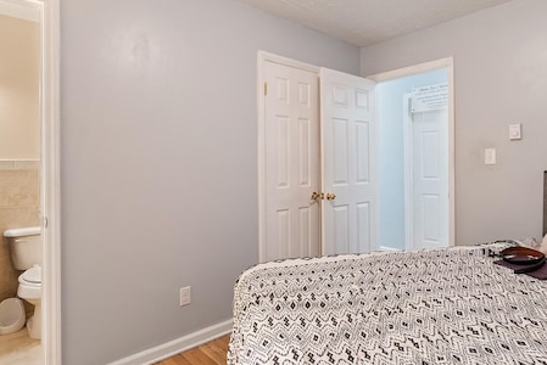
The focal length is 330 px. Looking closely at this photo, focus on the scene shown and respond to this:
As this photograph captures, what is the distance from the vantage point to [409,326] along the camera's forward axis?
1047 millimetres

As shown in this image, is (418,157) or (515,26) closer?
(515,26)

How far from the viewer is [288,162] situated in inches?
112

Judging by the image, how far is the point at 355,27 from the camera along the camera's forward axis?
114 inches

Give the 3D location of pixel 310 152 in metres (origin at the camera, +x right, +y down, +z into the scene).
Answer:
(0.35, -0.28, 3.00)

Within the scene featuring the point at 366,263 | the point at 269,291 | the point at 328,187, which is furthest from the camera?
the point at 328,187

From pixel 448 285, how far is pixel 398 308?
1.19 feet

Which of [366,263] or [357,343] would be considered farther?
[366,263]

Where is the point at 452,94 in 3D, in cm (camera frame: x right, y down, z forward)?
(156, -77, 268)

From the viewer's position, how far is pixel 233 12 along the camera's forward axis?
2.51 meters

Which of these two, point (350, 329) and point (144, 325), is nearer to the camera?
point (350, 329)

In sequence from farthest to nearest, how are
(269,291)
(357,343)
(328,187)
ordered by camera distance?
(328,187) → (269,291) → (357,343)

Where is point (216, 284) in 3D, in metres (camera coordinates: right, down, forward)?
(-0.40, 0.75, 2.52)

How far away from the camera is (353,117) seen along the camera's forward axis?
3.17m

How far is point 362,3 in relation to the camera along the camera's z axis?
96.2 inches

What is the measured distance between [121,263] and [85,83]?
3.52 ft

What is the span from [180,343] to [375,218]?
2.12 m

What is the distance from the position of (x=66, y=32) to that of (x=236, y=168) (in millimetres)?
1300

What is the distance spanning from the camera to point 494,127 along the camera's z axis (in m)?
2.44

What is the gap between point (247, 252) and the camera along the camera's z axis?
2.65 meters

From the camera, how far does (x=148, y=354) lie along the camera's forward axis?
2.21 metres

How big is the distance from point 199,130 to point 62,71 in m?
0.83

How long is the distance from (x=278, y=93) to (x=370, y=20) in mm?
1036
